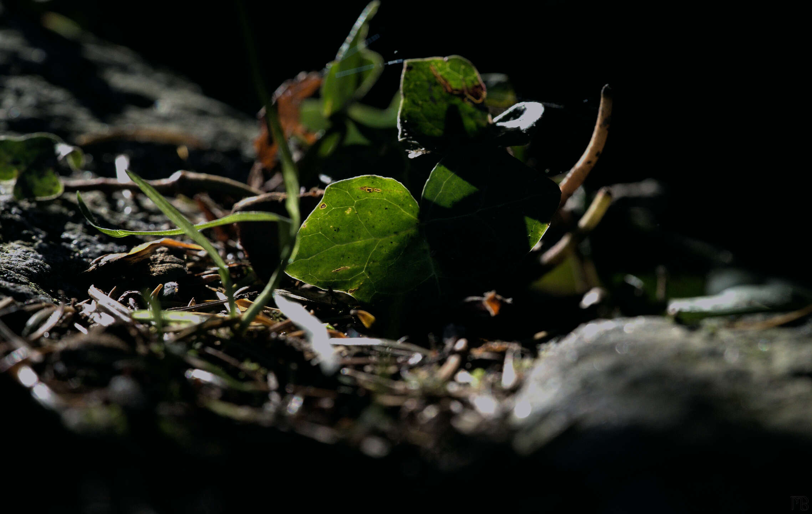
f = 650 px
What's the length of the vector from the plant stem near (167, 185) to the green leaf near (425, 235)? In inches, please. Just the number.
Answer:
2.7
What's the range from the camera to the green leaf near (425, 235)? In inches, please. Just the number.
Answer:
4.9
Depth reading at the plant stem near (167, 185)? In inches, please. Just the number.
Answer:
6.0
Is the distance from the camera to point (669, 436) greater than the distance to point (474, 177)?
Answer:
no
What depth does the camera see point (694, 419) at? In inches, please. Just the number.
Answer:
3.1
